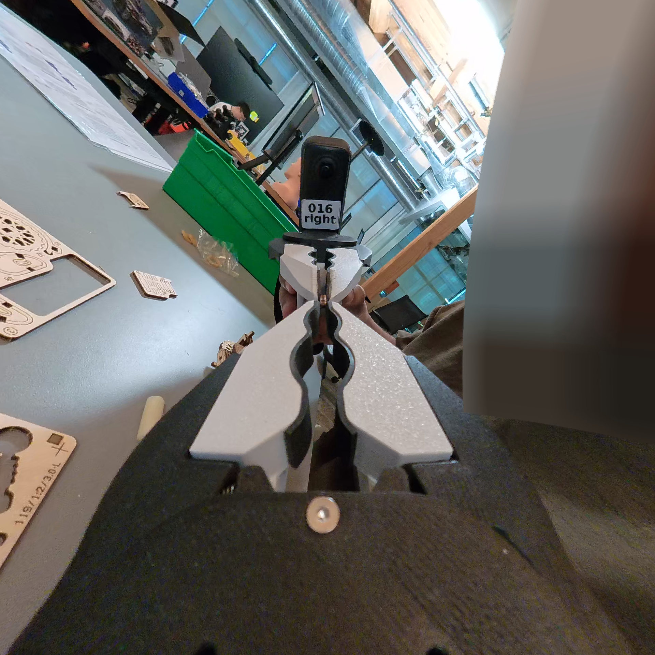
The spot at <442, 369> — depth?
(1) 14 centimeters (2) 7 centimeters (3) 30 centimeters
3
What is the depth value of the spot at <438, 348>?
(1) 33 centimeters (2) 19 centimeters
1
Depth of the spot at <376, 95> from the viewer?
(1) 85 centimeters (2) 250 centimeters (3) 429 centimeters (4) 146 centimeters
3
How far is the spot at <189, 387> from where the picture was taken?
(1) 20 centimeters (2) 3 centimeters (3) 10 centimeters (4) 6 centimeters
1
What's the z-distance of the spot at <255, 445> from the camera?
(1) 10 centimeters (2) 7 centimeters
2
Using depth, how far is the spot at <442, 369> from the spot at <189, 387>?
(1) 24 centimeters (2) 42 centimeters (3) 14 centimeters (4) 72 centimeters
1
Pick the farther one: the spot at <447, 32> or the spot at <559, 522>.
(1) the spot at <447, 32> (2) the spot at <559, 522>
1
